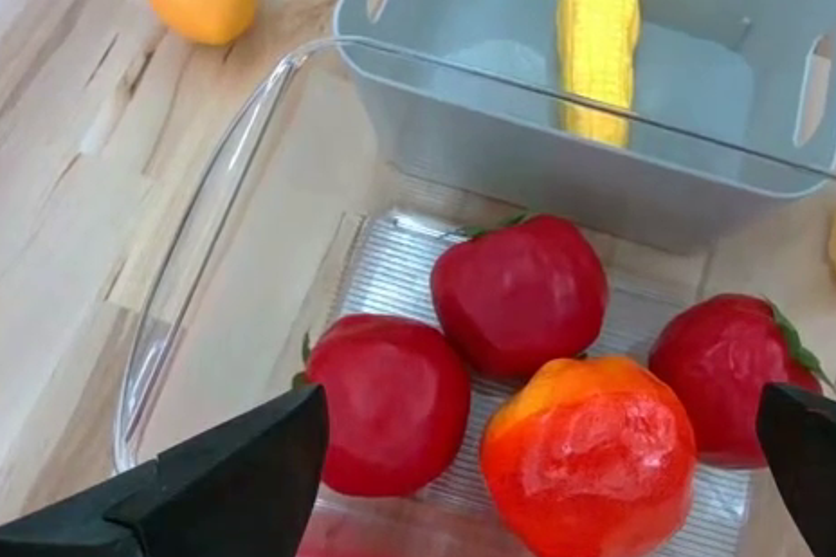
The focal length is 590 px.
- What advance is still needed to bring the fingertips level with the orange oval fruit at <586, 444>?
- Approx. 6.2 centimeters.
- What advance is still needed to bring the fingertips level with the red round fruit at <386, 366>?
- Approx. 8.4 centimeters.
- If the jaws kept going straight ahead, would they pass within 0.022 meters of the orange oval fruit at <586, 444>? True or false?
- False.
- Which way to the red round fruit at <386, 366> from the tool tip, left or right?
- Left.
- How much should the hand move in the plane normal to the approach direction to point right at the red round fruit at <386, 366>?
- Left 4.6 centimeters / down 3.0 centimeters.
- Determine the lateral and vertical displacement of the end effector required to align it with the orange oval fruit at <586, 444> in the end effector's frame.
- Right 2.0 centimeters / down 4.6 centimeters.
